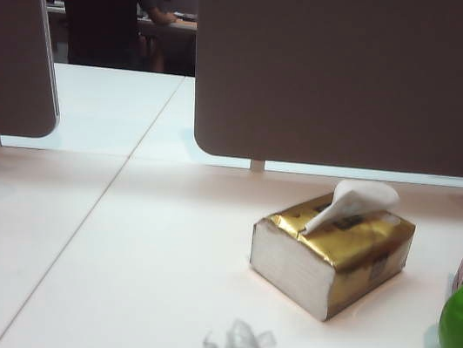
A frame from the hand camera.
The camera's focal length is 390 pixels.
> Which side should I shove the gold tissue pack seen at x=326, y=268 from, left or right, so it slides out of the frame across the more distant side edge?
right
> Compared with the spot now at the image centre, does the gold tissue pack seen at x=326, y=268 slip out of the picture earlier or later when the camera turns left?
earlier
